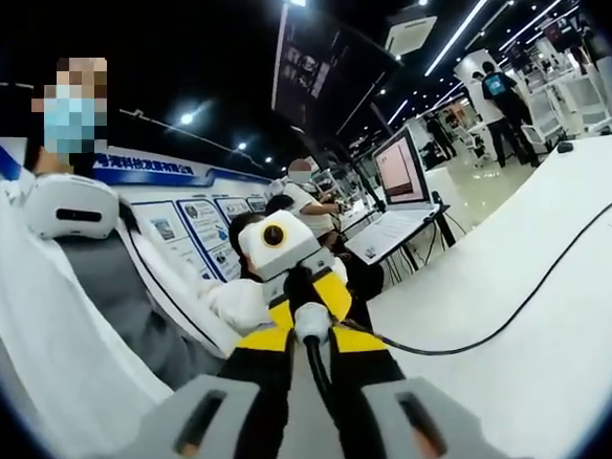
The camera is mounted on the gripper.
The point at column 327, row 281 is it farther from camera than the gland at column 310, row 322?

yes

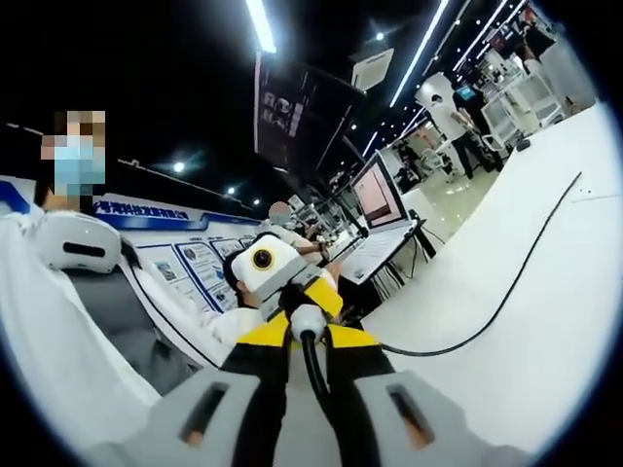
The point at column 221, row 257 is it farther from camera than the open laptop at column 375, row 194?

yes

